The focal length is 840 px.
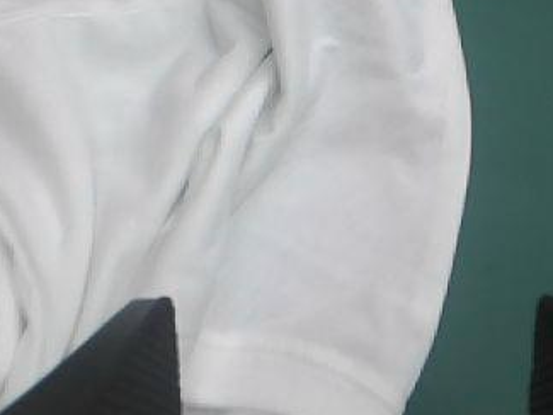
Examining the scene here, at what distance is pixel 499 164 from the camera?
316 millimetres

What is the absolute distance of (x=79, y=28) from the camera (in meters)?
0.34

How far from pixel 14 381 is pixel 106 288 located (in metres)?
0.04

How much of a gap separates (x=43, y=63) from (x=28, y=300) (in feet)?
0.29

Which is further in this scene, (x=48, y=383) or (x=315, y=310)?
(x=315, y=310)

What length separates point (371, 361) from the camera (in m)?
0.30

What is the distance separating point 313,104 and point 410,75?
40mm

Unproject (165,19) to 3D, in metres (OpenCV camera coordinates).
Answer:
(-0.045, -0.076, 0.339)

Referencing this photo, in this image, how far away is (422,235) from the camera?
0.31m

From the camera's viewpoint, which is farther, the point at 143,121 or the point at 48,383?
the point at 143,121

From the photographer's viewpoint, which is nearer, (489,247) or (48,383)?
(48,383)

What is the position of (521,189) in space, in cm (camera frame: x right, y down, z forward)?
(9.3, -0.7, 31.3)

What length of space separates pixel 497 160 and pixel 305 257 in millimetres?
83

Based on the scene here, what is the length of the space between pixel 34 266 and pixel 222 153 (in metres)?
0.08

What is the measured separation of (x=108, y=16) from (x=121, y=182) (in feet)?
0.23

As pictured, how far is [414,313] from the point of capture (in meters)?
0.30

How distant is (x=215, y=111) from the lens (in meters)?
0.32

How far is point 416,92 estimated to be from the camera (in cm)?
32.2

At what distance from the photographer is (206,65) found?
13.10 inches

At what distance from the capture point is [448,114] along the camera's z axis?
12.57 inches

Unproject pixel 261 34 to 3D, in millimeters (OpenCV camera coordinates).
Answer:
(-6, -69, 333)
